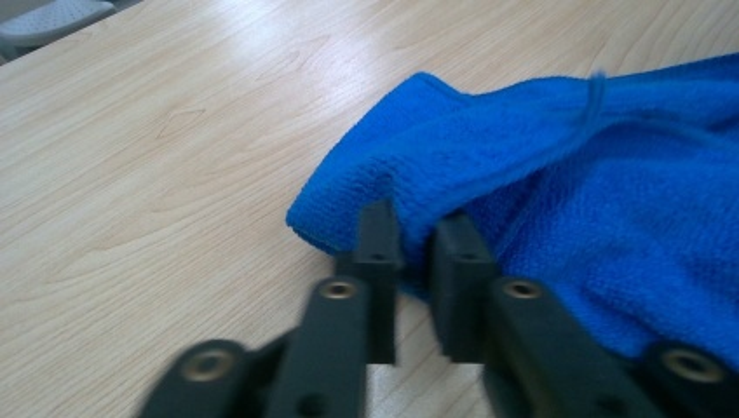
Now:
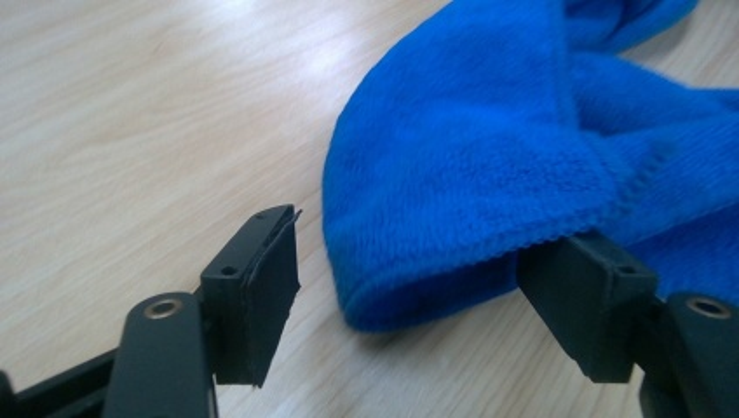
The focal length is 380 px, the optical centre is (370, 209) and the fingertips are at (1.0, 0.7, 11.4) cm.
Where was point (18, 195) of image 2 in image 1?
[17, 313]
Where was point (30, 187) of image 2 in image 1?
[30, 302]
